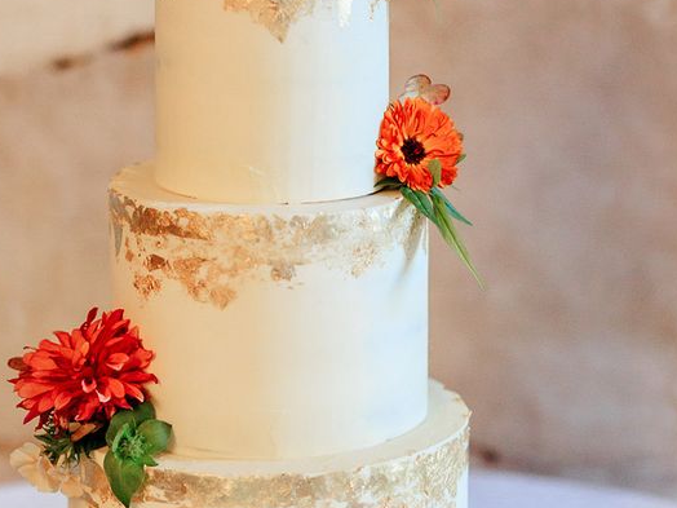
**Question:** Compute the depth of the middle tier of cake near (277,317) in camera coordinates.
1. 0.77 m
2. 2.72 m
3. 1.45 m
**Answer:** 3

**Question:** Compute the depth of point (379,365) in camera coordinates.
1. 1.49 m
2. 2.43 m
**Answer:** 1

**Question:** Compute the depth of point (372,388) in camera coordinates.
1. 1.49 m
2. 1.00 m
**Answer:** 1

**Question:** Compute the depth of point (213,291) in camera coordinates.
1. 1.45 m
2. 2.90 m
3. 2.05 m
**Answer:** 1

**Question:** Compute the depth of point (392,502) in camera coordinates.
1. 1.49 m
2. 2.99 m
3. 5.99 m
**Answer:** 1

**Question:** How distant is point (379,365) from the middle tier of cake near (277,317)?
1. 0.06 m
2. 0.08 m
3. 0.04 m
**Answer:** 2

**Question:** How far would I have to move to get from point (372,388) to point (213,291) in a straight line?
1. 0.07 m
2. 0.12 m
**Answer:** 2

